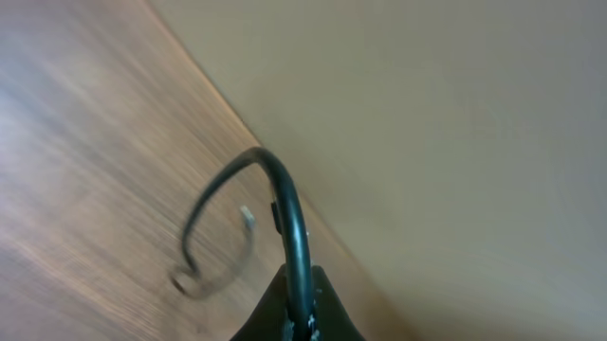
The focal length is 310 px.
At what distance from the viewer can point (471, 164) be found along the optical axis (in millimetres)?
474

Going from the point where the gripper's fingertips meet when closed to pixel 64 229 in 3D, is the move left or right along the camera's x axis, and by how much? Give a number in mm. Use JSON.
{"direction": "left", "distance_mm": 296}

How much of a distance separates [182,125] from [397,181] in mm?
392

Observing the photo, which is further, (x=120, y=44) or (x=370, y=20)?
(x=120, y=44)

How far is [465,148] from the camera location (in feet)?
1.503

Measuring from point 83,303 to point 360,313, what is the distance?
599 mm

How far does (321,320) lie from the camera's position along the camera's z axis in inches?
2.41

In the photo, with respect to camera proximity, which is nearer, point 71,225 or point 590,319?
point 71,225

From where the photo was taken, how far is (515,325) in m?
0.720

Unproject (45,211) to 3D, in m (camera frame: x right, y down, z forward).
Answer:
(-0.312, 0.049, 0.368)

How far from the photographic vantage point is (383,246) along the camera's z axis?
71.6 centimetres

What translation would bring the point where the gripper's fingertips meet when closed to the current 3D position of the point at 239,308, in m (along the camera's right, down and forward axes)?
(-0.110, 0.202, 0.432)

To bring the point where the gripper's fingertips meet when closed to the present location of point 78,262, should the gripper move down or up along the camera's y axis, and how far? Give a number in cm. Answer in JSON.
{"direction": "down", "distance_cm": 8.0}

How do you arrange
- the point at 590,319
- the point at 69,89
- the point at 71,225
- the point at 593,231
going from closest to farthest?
the point at 71,225
the point at 69,89
the point at 593,231
the point at 590,319

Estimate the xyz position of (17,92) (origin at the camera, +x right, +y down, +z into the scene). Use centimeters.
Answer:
(-34.9, -9.7, 37.1)

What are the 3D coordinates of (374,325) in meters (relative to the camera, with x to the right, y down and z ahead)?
(0.182, 0.401, 0.797)

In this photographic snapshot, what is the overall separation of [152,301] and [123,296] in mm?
40

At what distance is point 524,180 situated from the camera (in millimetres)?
456

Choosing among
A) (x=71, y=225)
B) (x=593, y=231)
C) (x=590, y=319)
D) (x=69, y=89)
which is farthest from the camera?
(x=590, y=319)

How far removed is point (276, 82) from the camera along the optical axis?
1.709ft

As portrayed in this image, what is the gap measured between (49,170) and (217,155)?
24.3 cm

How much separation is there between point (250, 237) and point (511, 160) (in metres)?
0.444

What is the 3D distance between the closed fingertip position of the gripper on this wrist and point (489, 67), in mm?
387

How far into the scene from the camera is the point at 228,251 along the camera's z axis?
1.753ft

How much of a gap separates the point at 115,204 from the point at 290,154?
0.322 metres

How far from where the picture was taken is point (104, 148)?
16.81 inches
